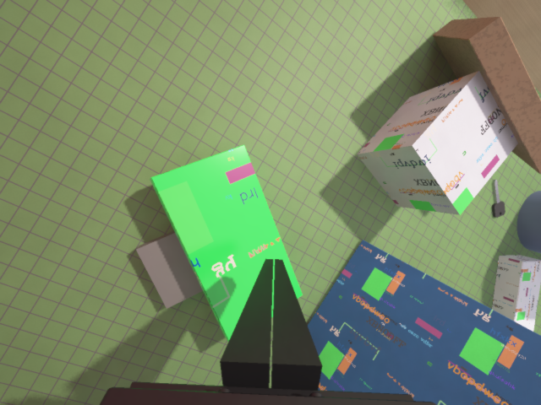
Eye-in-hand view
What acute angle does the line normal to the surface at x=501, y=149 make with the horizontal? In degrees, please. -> 90
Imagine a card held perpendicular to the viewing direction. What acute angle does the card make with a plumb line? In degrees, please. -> 73
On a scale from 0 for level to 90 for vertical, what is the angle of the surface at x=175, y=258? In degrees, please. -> 0
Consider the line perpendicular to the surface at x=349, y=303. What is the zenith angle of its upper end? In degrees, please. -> 57
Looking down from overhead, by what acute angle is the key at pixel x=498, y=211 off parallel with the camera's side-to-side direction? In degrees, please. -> 74
